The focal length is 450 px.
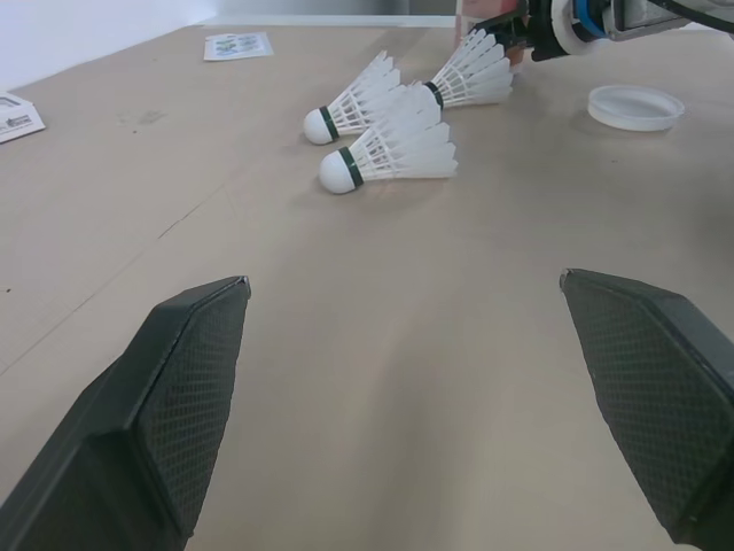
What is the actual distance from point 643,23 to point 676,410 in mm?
322

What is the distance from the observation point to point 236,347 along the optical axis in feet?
0.30

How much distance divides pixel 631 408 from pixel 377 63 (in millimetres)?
318

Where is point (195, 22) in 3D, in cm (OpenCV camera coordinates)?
(-29.9, -42.4, 77.5)

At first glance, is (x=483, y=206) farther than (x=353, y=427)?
Yes

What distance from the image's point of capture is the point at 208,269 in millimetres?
237

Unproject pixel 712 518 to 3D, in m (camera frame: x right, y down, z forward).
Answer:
(0.046, 0.033, 0.060)

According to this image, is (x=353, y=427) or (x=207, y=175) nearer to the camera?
(x=353, y=427)

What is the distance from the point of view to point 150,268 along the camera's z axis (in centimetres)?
23.9

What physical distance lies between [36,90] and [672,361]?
0.63 m

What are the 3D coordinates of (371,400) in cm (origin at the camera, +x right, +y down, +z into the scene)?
(0.0, 4.9, 17.0)

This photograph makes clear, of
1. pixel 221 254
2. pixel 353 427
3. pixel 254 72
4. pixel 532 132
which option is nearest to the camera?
pixel 353 427

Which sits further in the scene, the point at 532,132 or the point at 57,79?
the point at 57,79

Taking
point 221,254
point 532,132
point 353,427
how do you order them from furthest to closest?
point 532,132
point 221,254
point 353,427

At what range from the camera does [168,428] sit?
62mm

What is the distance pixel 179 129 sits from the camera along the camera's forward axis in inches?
15.18

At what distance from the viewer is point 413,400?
0.17 metres

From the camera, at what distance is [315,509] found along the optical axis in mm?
136

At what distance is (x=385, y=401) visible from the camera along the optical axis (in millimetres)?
170

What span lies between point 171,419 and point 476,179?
26.4 cm

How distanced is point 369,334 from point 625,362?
12.6 cm

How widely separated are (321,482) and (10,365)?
0.15 m

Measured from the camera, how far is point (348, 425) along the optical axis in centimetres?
16.1
